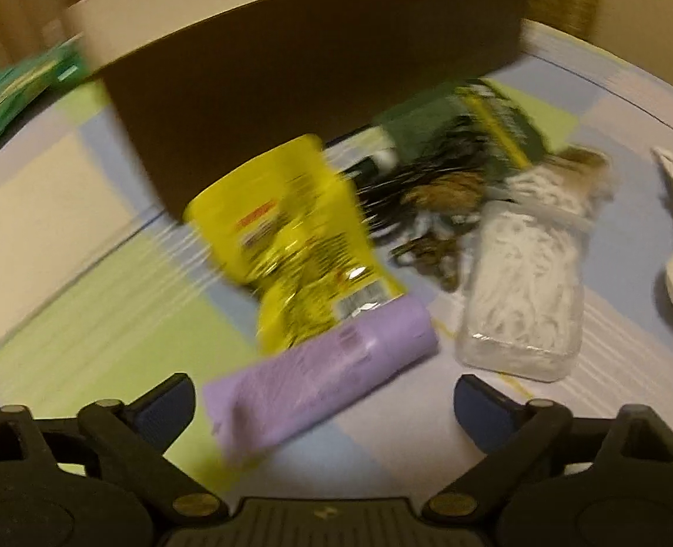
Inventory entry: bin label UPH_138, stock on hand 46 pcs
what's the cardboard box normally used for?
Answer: Storing or shipping things
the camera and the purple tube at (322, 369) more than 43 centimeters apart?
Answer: No
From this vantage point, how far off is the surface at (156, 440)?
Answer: 10.8 centimeters
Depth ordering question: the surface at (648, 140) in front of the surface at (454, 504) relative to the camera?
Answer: No
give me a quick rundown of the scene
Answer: A gripper is reaching over a table with a pastel checked cloth. Small items, including a crumpled yellow wrapper, dark cords and a clear container of white pieces, are grouped in front of a box. The image is a bit blurry.
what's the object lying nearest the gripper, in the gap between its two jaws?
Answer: A purple tube
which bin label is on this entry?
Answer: The bin label is UPH_138.
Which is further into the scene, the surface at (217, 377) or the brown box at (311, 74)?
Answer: The brown box at (311, 74)
